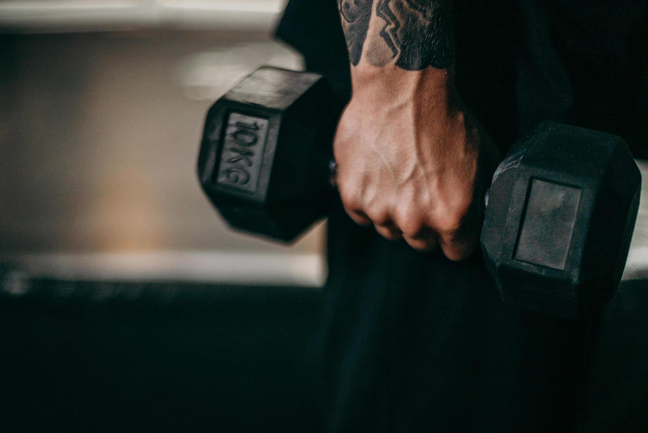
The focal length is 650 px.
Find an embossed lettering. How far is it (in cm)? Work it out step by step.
Pixel: (242, 152)
Opposite edges: (237, 187), (248, 116)
Span in pixels = √((248 − 237)² + (187 − 116)²) = 72 px
True span ≈ 5.2 cm
Depth = focal length × true span / span in pixels = 650 × 5.2 / 72 = 46.9 cm
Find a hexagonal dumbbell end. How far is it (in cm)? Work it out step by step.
Pixel: (562, 219)
Opposite edges: (541, 310), (582, 130)
Span in pixels = √((582 − 541)² + (310 − 130)²) = 185 px
True span ≈ 10.7 cm
Depth = focal length × true span / span in pixels = 650 × 10.7 / 185 = 37.6 cm
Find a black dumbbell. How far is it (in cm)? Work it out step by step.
Pixel: (525, 196)
Opposite edges: (204, 138), (628, 235)
Span in pixels = √((628 − 204)² + (235 − 138)²) = 435 px
True span ≈ 25.9 cm
Depth = focal length × true span / span in pixels = 650 × 25.9 / 435 = 38.7 cm
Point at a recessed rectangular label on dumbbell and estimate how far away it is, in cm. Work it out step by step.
Pixel: (547, 224)
Opposite edges: (539, 264), (556, 183)
Span in pixels = √((556 − 539)² + (264 − 183)²) = 83 px
True span ≈ 4.7 cm
Depth = focal length × true span / span in pixels = 650 × 4.7 / 83 = 36.8 cm
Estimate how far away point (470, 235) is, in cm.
41.2
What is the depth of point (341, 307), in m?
0.530
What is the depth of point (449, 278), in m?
0.467
